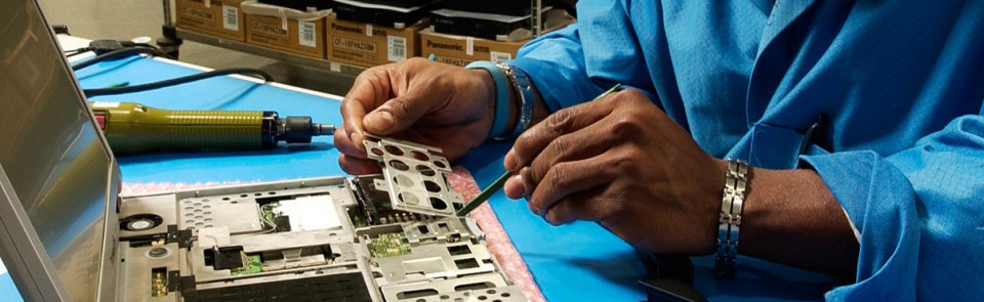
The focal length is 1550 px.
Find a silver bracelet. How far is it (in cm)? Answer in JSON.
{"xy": [731, 217], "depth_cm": 106.9}
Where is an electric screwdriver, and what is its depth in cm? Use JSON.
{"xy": [199, 128], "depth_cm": 133.6}
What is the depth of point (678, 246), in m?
1.074
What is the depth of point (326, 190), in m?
1.150
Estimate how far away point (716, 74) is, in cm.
123.7
